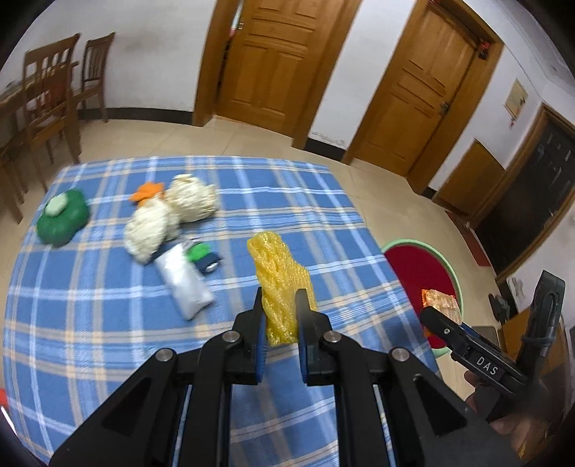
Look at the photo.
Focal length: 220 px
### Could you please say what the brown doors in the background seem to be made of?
They seem to be made of wood.

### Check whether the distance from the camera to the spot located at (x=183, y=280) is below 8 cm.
no

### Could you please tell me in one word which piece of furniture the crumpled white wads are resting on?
Table

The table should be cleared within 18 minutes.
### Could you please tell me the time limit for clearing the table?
The time limit is 18 minutes.

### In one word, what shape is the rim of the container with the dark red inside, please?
Round

